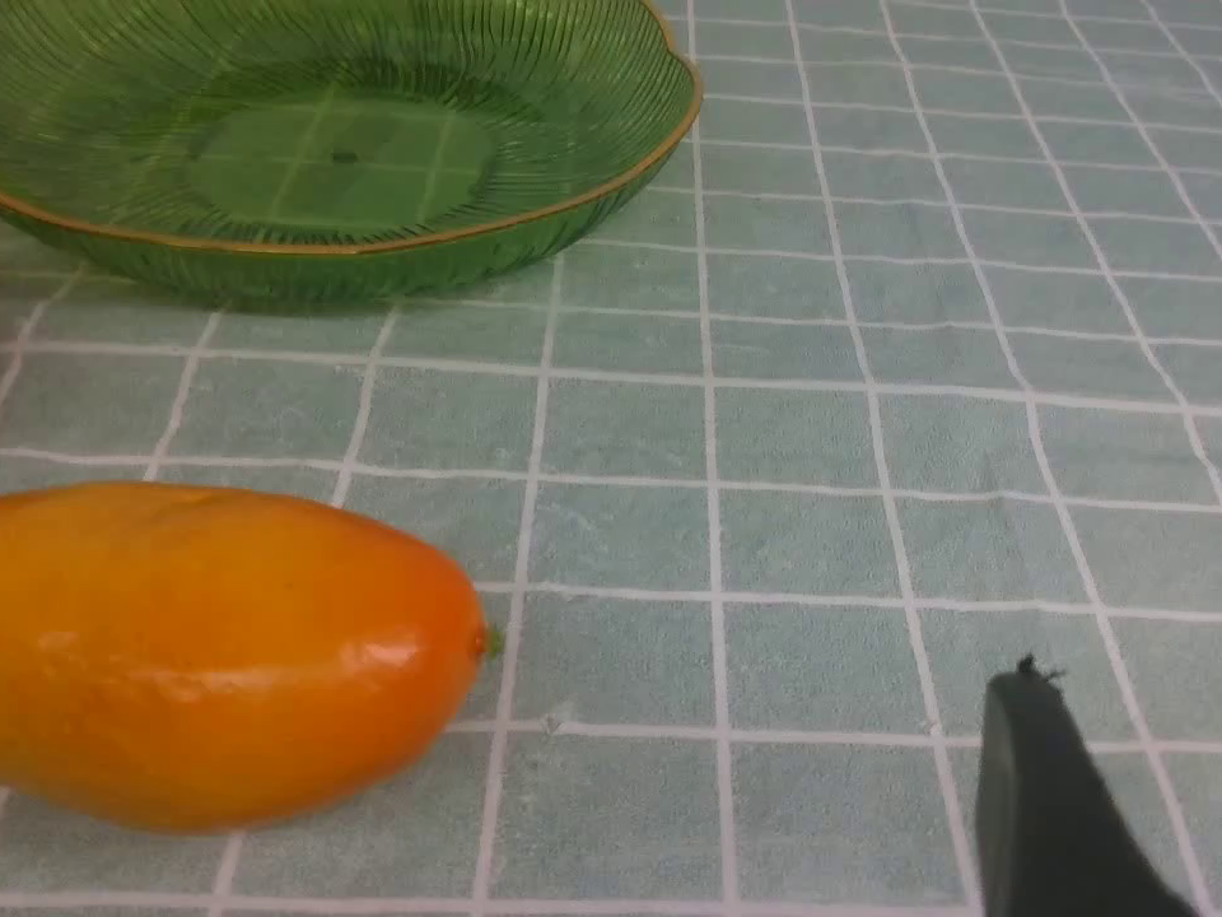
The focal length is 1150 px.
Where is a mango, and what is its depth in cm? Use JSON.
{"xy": [157, 648], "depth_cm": 19.0}
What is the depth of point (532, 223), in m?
0.332
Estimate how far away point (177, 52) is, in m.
0.435
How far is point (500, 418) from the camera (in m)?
0.319
